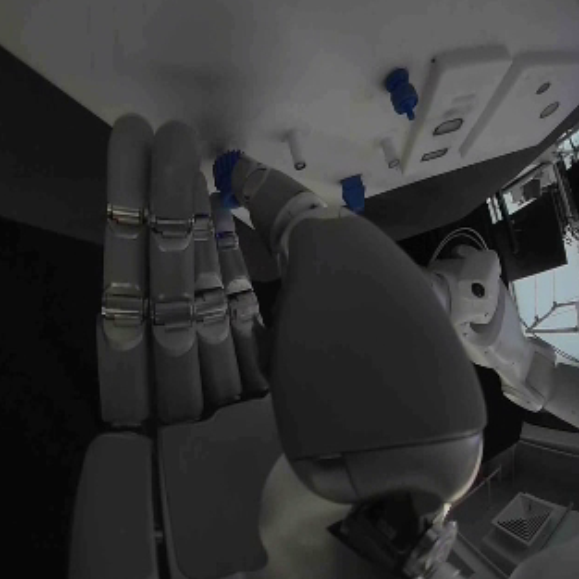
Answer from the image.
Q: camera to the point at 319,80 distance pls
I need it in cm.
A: It's roughly 10.0 cm from the lens.
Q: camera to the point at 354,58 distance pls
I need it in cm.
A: It's roughly 9.0 cm from the lens.
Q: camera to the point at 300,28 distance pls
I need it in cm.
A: It's roughly 7.3 cm from the lens.
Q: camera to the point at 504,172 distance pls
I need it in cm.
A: It's roughly 29.2 cm from the lens.
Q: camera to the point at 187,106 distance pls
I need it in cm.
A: It's roughly 9.4 cm from the lens.
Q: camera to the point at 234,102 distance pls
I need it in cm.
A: It's roughly 10.0 cm from the lens.
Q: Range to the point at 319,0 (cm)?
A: I'd estimate 6.3 cm.
